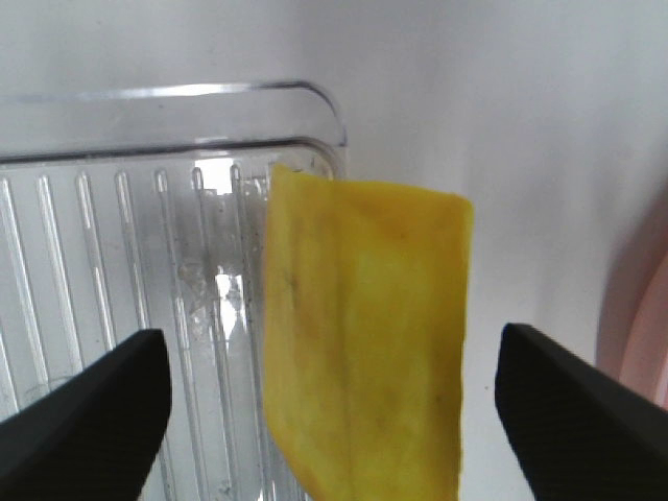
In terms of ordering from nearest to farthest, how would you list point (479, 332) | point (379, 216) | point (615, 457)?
point (615, 457), point (379, 216), point (479, 332)

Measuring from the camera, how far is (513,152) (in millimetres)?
161

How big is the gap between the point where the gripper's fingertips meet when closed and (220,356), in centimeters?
5.9

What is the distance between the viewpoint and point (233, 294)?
0.533ft

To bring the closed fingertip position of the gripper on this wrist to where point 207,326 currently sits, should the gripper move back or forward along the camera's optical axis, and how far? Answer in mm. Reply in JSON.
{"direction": "forward", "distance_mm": 43}

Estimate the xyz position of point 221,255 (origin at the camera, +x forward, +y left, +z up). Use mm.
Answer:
(159, 34, -9)

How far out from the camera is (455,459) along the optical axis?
10.2 cm

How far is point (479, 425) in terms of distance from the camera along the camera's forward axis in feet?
0.601

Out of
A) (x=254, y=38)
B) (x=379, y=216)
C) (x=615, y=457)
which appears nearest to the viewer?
(x=615, y=457)

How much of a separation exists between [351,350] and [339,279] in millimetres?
16

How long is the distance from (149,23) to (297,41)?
0.041 m

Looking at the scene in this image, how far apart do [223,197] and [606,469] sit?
116mm

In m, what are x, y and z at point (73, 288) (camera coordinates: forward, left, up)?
(0.157, 0.078, -0.018)

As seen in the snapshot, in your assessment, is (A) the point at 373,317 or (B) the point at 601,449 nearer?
(B) the point at 601,449

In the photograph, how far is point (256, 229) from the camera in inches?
6.23

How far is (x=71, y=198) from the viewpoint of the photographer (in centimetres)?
15.1

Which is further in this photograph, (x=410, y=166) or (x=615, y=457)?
(x=410, y=166)

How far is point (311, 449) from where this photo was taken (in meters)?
0.132

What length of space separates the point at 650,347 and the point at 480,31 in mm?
106

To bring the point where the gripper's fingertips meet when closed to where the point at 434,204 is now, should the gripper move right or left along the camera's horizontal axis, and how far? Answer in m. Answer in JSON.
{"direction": "right", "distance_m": 0.018}

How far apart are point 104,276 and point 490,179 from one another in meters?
0.122

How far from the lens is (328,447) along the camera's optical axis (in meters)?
0.125

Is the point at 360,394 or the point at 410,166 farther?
the point at 410,166

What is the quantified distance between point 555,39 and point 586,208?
5.4 centimetres

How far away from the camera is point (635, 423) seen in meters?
0.078

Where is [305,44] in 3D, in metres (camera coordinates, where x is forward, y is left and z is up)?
(0.148, 0.008, 0.052)

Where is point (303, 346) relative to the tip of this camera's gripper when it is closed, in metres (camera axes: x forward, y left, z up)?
(0.006, 0.007, 0.002)
